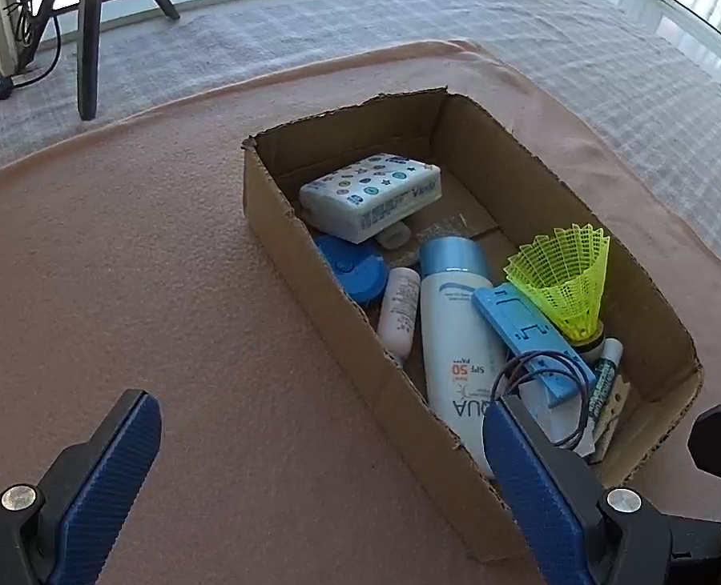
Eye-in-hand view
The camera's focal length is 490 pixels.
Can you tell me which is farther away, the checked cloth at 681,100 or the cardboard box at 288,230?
checked cloth

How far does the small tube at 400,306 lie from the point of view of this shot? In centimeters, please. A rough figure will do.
27

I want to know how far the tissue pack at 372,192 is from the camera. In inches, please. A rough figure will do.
11

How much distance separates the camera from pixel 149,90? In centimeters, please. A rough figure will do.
37

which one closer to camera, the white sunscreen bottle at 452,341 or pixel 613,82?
white sunscreen bottle at 452,341

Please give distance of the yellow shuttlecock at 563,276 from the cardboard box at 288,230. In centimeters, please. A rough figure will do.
17

